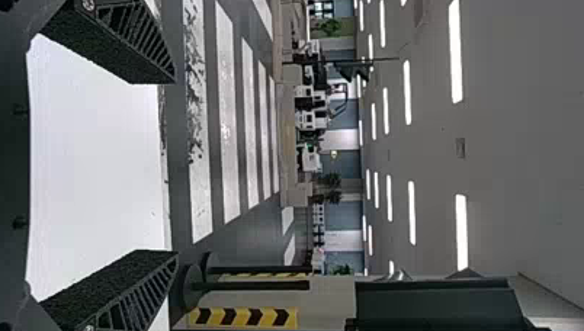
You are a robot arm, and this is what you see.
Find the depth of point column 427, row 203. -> 17.3 ft.
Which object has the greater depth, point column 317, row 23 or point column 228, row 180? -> Point column 317, row 23.
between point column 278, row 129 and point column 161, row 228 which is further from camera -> Point column 278, row 129.
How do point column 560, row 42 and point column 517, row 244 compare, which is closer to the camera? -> Point column 560, row 42.
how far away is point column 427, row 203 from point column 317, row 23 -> 32.0 ft.
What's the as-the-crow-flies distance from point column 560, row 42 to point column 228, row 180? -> 9.8 ft.
